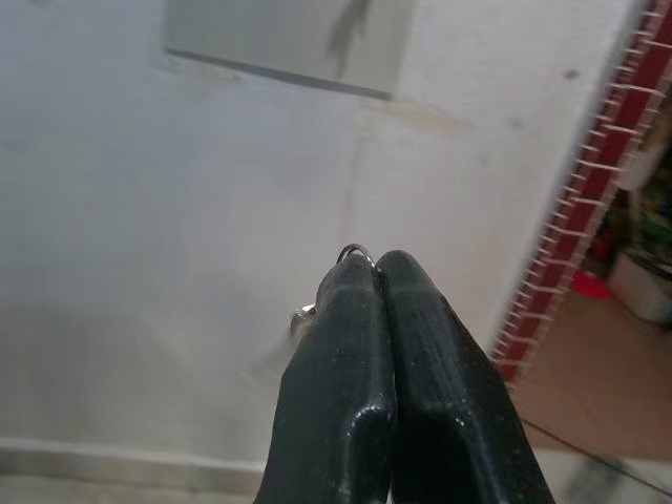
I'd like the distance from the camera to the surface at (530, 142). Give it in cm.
58.2 centimetres
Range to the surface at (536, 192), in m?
0.613 metres
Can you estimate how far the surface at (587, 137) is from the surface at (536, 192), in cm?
9.5 centimetres
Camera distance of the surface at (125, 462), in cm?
82.0 centimetres
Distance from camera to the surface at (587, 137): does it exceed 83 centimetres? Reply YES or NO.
NO
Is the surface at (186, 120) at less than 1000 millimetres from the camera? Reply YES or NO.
YES
